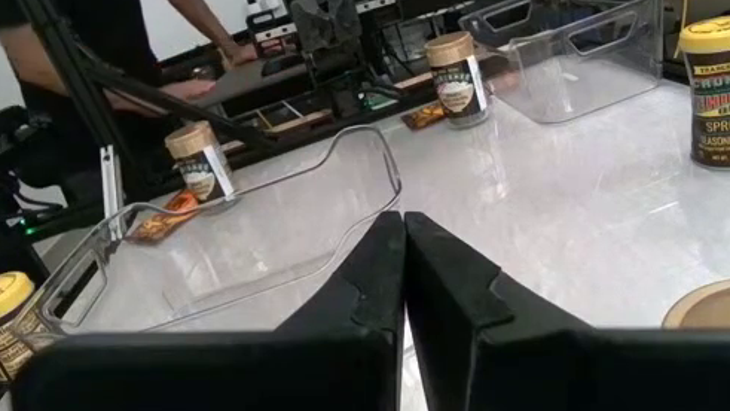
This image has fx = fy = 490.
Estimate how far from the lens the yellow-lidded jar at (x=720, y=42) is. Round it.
About 33 cm

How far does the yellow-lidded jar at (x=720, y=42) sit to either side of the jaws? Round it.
Right: 24 cm

